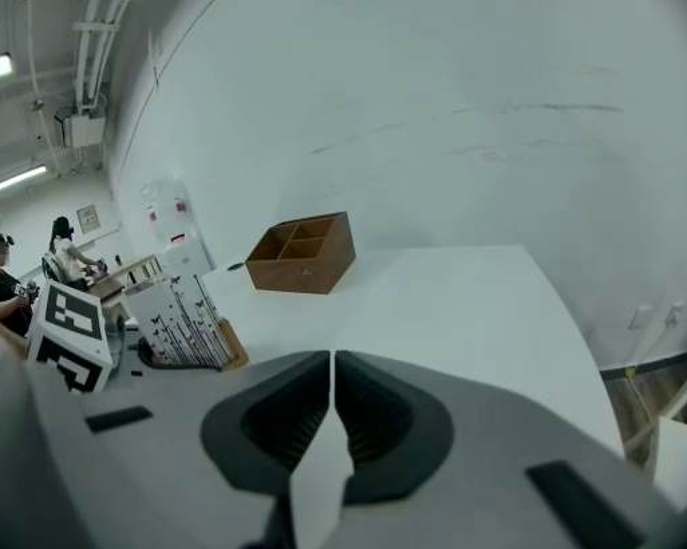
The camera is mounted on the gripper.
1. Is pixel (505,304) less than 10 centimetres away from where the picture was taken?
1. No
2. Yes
1
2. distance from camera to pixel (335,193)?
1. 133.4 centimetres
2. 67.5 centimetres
2
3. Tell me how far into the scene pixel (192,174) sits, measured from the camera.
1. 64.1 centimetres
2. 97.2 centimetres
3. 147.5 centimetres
2
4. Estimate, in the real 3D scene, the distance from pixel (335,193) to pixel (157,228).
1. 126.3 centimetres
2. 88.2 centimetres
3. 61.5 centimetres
1
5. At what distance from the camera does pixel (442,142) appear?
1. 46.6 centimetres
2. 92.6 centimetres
1
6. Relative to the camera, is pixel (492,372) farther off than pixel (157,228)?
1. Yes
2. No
2
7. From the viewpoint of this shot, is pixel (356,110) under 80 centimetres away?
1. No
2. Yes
2
